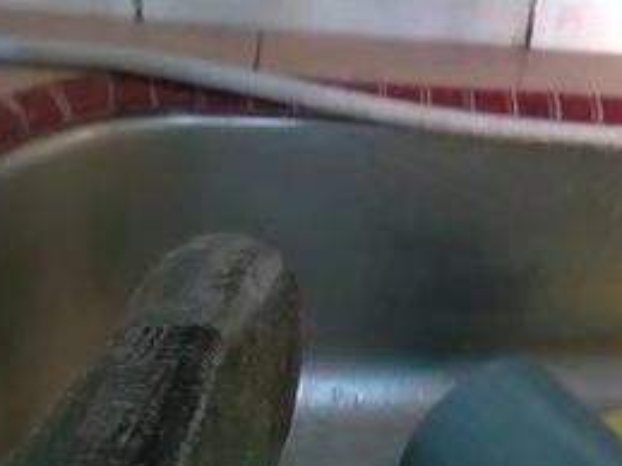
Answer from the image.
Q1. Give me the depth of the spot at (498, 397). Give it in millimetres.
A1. 372

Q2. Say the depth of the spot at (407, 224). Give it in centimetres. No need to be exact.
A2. 42

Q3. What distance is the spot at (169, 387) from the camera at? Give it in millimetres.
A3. 71

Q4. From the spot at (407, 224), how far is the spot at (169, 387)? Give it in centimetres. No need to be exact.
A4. 35

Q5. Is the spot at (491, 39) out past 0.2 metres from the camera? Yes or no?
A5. Yes.

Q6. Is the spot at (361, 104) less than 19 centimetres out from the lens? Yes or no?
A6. No.

